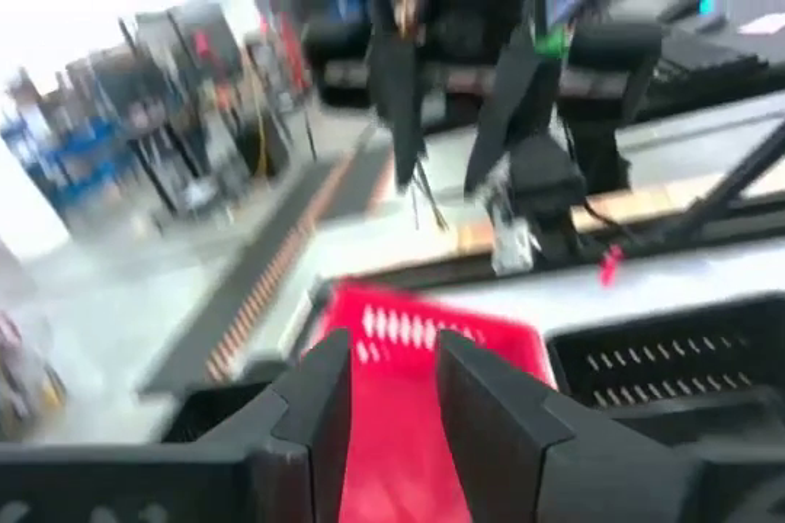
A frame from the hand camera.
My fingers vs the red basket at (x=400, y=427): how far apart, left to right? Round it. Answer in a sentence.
That's 0.02 meters right.
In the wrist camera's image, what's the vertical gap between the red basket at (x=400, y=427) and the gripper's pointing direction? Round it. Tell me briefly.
Roughly 0.13 meters down.
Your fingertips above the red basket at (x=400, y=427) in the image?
Yes.
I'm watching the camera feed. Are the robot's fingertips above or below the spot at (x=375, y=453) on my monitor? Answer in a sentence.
In the picture, the robot's fingertips are above the spot at (x=375, y=453).
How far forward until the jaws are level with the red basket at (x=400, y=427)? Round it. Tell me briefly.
Approx. 0.14 meters.
